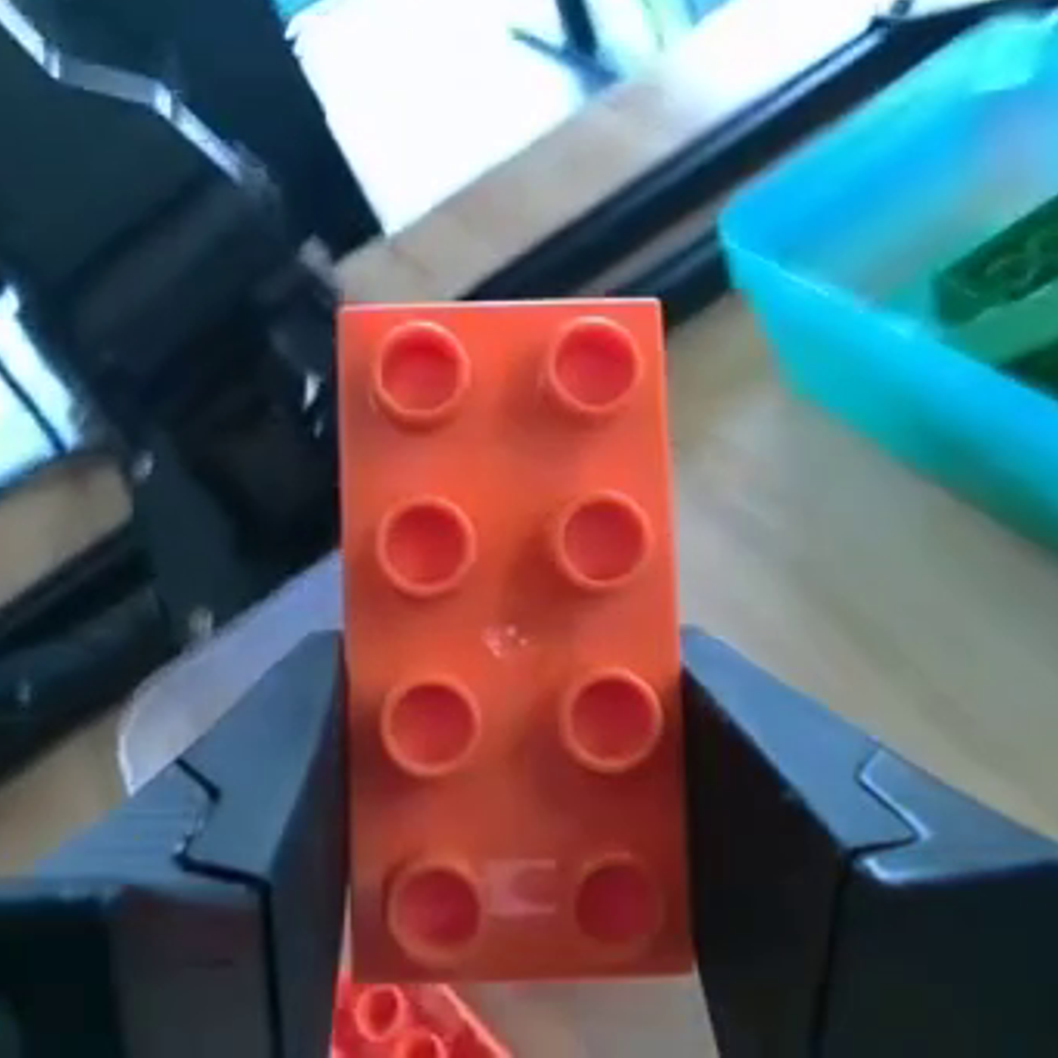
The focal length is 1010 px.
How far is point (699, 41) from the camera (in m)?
0.515
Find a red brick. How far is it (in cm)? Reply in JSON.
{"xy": [510, 665], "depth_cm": 9.0}
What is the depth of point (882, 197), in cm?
33.9
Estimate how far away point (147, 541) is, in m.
0.400
